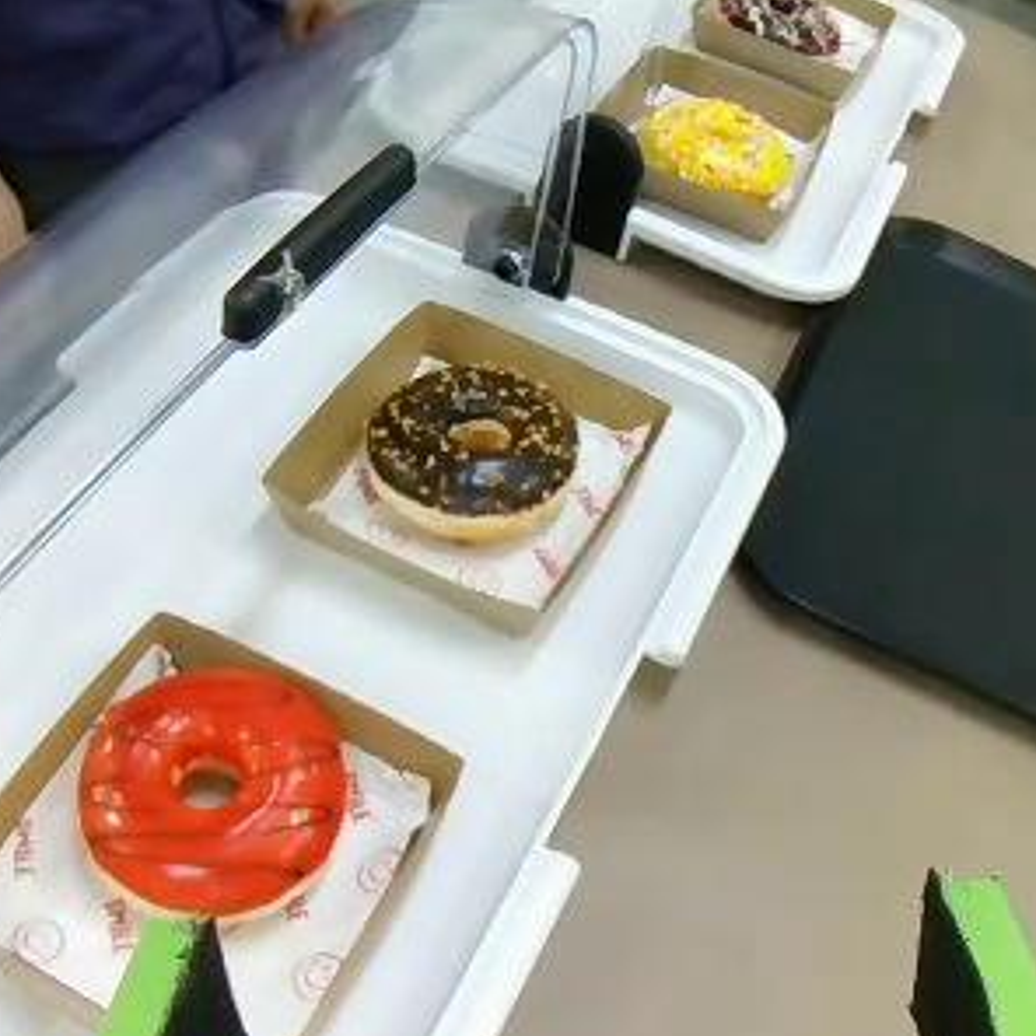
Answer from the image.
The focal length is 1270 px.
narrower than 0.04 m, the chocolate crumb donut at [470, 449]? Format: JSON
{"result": false}
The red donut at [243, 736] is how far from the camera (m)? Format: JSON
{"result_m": 0.43}
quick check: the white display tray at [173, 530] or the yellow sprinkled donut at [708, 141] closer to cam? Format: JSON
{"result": "white display tray"}
